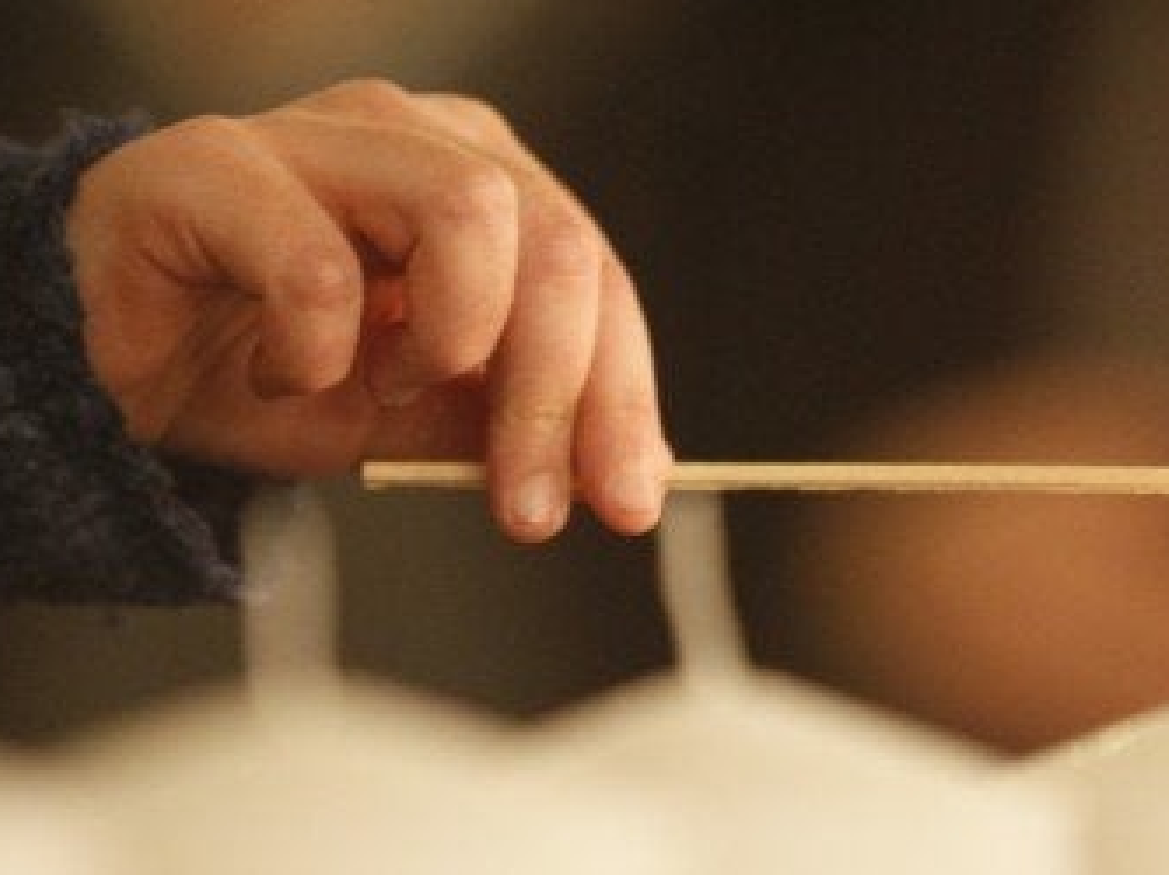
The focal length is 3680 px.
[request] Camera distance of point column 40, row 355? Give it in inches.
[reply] 28.2 in.
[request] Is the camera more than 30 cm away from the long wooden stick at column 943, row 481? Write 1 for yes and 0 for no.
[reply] 1
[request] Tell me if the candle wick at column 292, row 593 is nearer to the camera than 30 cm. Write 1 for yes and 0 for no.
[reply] 0
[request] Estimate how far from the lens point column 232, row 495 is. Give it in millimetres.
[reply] 814 mm.
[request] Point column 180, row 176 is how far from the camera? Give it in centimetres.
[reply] 70.2 cm.
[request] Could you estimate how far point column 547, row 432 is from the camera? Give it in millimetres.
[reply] 688 mm.
